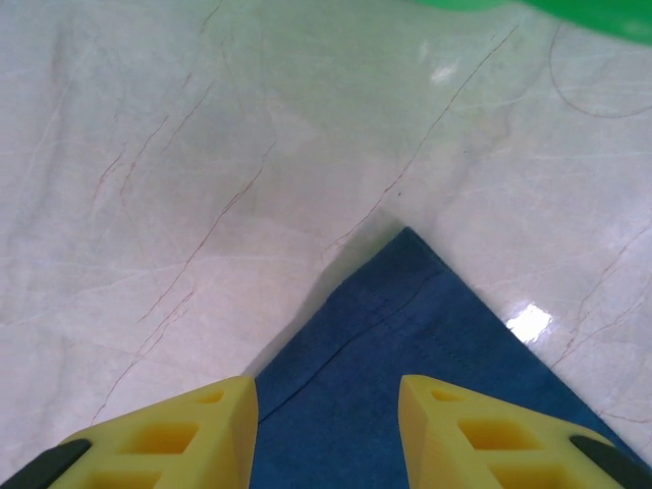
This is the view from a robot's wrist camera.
Check: the spot at (238, 216) nearer than 30 cm to camera?
=> yes
At what distance from the camera does the spot at (544, 426) appear? Answer in cm.
=> roughly 6.6 cm
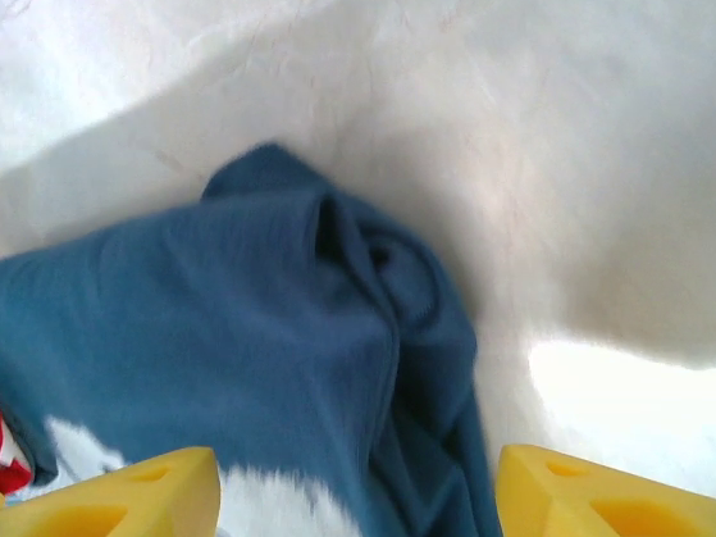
Check: the spot at (334, 494) nearer than 20 cm to camera?
=> yes
At what distance from the camera does the spot at (378, 163) appear? Answer in cm.
=> roughly 10.4 cm
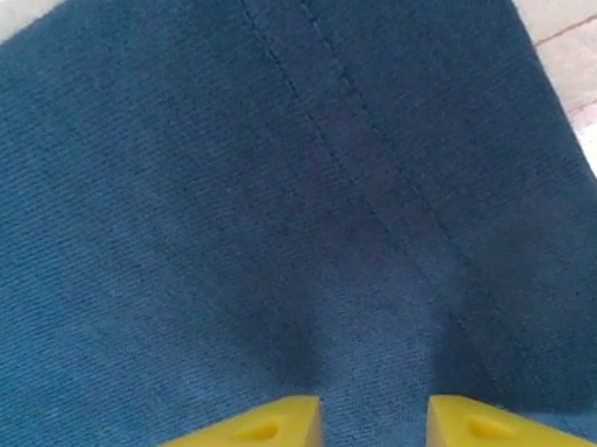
Check: the spot at (91, 396) nearer than 7.2 cm to camera?
=> no
At what distance from the camera does the spot at (459, 437) appear? Answer in cm.
=> roughly 7.5 cm
